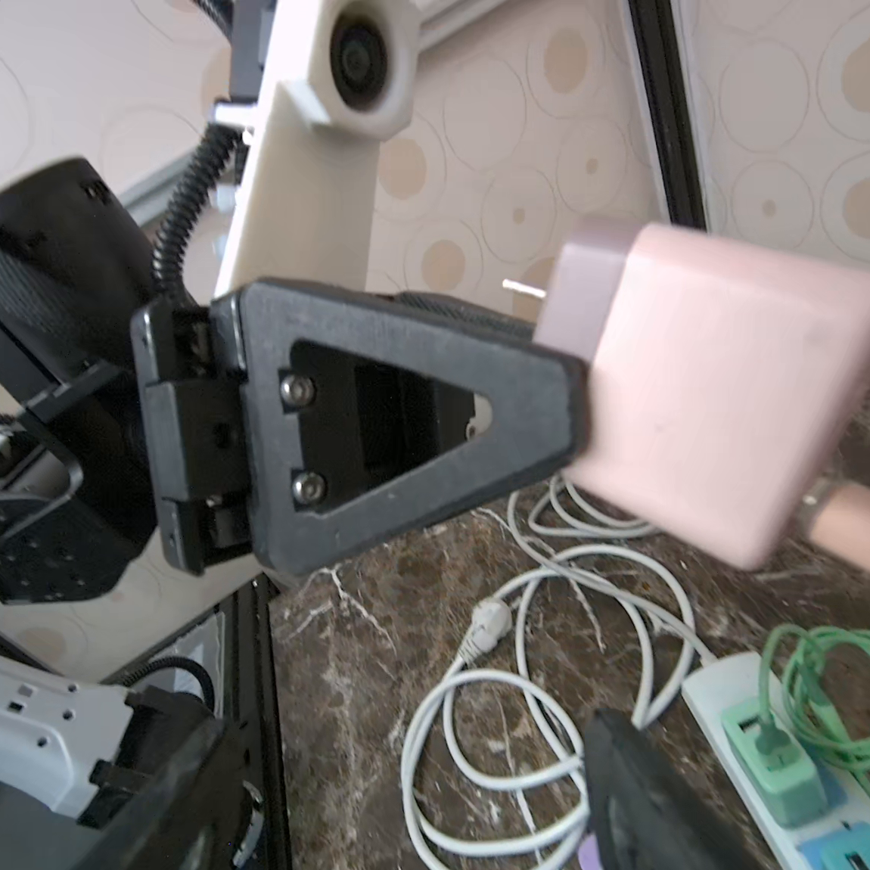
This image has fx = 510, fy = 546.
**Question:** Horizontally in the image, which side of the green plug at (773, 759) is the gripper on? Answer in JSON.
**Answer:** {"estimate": "left"}

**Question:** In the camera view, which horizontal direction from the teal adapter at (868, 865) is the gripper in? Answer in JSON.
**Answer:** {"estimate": "left"}

